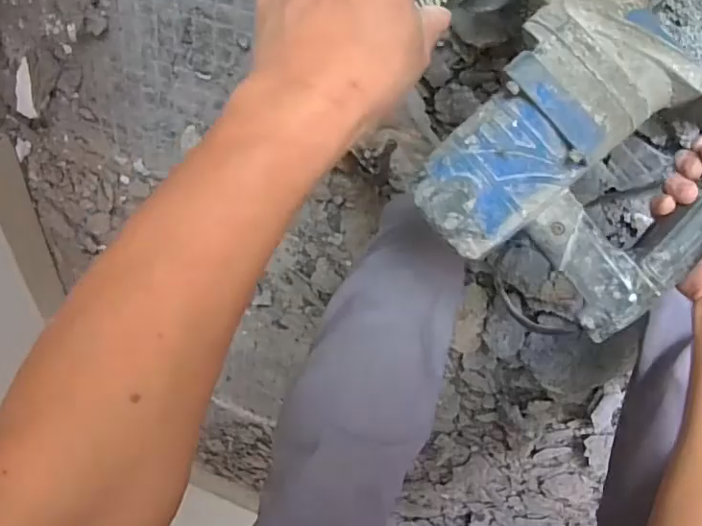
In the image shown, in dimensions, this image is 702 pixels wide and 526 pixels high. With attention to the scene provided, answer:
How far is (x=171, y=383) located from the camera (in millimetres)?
210

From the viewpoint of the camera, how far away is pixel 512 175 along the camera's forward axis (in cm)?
39.5

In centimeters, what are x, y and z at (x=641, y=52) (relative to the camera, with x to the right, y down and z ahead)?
(20.0, -14.8, 35.4)

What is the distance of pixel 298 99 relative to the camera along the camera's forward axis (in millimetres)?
243

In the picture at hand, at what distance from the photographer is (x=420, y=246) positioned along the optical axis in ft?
2.058

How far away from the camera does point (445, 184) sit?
406 mm

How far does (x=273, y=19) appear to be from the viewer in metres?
0.268

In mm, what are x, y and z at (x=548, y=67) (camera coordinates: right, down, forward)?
(133, -133, 367)

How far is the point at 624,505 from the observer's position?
43.8cm

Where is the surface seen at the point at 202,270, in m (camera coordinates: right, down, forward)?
(-0.057, 0.003, 0.220)

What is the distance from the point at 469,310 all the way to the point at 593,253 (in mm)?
443

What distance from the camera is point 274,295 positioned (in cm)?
103.8

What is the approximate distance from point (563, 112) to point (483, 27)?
0.637 feet

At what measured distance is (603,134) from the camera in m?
0.365
